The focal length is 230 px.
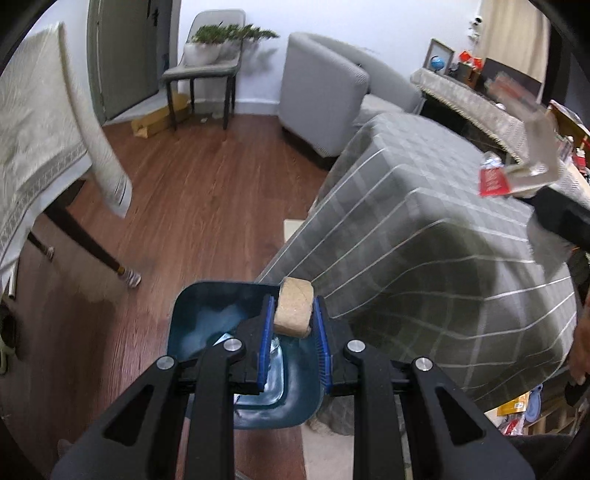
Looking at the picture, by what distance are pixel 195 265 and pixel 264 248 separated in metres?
0.231

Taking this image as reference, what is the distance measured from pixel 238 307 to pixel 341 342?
370 mm

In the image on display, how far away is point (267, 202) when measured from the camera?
0.879 meters

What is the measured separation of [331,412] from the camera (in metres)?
0.300

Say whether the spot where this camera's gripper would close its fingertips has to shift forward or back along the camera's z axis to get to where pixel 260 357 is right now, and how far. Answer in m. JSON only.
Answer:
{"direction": "back", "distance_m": 0.056}

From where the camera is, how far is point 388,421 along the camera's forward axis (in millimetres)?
43

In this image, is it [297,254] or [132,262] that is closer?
[297,254]

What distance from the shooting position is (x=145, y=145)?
41.74 inches

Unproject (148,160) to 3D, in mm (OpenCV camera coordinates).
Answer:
(-769, -442, 962)

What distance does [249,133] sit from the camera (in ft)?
4.048

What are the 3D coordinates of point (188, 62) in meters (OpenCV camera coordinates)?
(-0.573, -1.001, 0.842)

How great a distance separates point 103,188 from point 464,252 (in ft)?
1.750

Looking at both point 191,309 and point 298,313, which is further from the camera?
point 191,309

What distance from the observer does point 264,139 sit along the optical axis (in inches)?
47.47

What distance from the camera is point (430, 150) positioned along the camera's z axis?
24.0cm

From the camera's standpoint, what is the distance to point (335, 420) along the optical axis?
0.287m

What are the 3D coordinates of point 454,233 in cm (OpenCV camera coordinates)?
(12.0, -0.8, 13.7)

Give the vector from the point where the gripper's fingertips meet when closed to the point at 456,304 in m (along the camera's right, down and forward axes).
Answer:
(0.129, 0.012, 0.010)

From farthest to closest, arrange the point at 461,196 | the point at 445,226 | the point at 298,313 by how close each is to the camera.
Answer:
the point at 461,196 → the point at 445,226 → the point at 298,313

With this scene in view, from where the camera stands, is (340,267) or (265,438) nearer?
(340,267)

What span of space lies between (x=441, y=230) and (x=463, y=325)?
7.7cm

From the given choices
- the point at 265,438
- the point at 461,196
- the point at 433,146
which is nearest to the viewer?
the point at 461,196

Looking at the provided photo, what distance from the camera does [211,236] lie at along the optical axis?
73.9cm

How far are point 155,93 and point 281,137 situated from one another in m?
1.846

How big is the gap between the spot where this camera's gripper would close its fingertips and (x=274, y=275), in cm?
25.8

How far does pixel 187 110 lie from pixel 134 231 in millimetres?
1076

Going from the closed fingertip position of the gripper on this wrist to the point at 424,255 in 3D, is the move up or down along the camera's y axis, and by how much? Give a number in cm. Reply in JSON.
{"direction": "up", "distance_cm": 2.5}
